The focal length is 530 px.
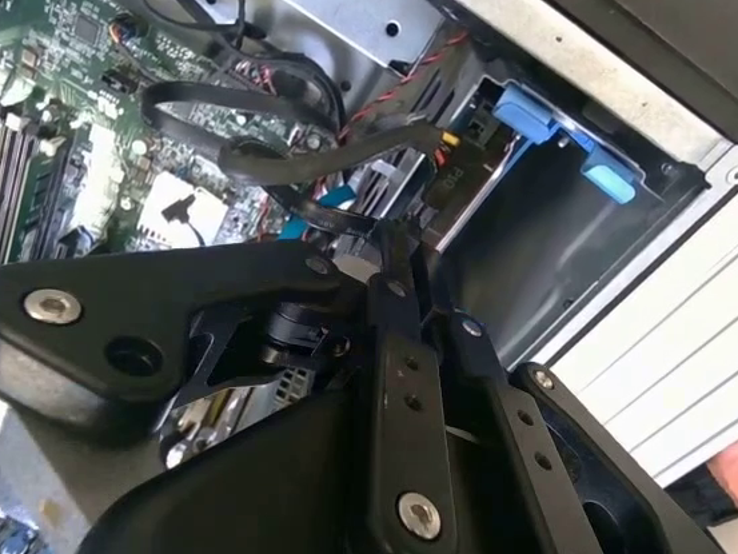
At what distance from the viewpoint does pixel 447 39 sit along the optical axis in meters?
0.193

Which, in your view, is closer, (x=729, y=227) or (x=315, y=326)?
(x=315, y=326)

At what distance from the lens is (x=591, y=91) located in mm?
130

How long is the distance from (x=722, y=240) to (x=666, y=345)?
0.084m

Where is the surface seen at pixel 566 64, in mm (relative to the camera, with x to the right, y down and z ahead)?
(48, -52, 127)

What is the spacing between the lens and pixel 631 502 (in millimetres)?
94

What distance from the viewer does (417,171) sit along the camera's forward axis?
17.3 cm

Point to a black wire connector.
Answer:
(455, 160)

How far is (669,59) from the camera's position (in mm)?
124

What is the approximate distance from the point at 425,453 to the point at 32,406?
0.053 metres

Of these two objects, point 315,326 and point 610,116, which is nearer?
point 315,326

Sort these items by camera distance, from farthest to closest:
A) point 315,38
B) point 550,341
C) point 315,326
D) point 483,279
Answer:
point 315,38 > point 483,279 > point 550,341 > point 315,326

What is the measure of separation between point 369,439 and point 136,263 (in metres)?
0.048

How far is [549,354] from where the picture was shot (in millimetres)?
179

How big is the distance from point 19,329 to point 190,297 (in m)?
0.025

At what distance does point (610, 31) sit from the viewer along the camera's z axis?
0.122 meters

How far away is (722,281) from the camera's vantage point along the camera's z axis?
333 millimetres

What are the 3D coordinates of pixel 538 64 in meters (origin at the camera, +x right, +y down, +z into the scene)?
(0.047, -0.058, 0.144)
